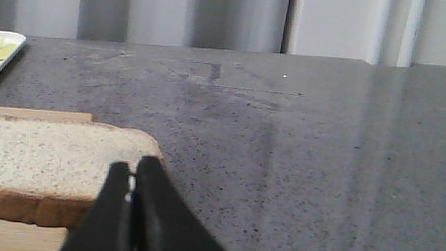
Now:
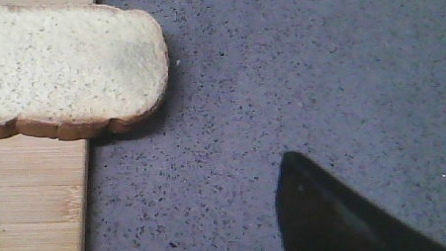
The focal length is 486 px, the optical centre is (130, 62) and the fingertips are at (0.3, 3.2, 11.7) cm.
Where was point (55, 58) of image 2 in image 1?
[46, 152]
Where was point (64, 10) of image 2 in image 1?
[61, 123]
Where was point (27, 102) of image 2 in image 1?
[8, 179]
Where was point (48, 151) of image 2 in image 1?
[21, 234]
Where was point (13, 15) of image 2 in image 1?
[9, 122]
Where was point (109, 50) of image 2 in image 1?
[103, 152]
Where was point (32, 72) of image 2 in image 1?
[19, 159]
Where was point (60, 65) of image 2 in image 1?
[50, 157]
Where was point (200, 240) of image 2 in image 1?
out of view
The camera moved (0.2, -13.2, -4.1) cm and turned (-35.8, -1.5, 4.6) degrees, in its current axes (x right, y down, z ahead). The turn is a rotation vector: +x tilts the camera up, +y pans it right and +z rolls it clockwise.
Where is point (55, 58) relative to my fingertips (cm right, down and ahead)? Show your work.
In image 1: (46, 152)
Lens distortion: small
Corrected for the turn = (46, 152) rotated by (35.8, 1.5, -4.6) degrees = (48, -160)
Shift in y = -160 − 58 = -218 px
Pixels from centre = -160 − 62 = -222 px
Depth = (focal length × move down − pixels from centre × move ahead) ÷ shift = (486 × (-13.2) − (-222) × (-4.1)) ÷ (-218) = (-6415.2 − 910.2) ÷ (-218) = -7325.4 ÷ (-218) = 33.6 cm
Right of the camera = (x − centre x) × depth ÷ focal length = (55 − 130) × 33.6 ÷ 486 = -5.2 cm
Down from the camera = (y − centre y) × depth ÷ focal length = (58 − 62) × 33.6 ÷ 486 = -0.3 cm
Offset = (right, down, depth) − fingertips = (-5.2, -0.3, 33.6) − (0.3, 3.2, 11.7) = (-5.5, -3.5, 21.9) cm
Between the fingers? no
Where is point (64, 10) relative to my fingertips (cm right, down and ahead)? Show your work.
In image 1: (61, 123)
Lens distortion: small
Corrected for the turn = (61, 123) rotated by (35.8, 1.5, -4.6) degrees = (59, -197)
Shift in y = -197 − 10 = -207 px
Pixels from centre = -197 − 62 = -259 px
Depth = (focal length × move down − pixels from centre × move ahead) ÷ shift = (486 × (-13.2) − (-259) × (-4.1)) ÷ (-207) = (-6415.2 − 1061.9) ÷ (-207) = -7477.1 ÷ (-207) = 36.1 cm
Right of the camera = (x − centre x) × depth ÷ focal length = (64 − 130) × 36.1 ÷ 486 = -4.9 cm
Down from the camera = (y − centre y) × depth ÷ focal length = (10 − 62) × 36.1 ÷ 486 = -3.9 cm
Offset = (right, down, depth) − fingertips = (-4.9, -3.9, 36.1) − (0.3, 3.2, 11.7) = (-5.2, -7.1, 24.4) cm
Between the fingers? no
